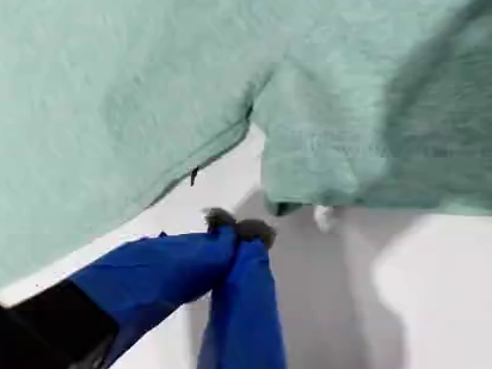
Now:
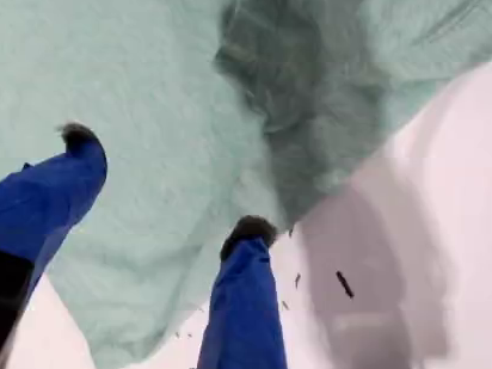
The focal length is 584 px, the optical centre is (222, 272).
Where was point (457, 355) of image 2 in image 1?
out of view
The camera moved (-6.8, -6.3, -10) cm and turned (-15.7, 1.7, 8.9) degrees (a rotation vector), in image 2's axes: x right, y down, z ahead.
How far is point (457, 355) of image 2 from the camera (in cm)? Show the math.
Same point in image 1: out of view, so can't triangulate
Depth by eye ≈ 30.3 cm
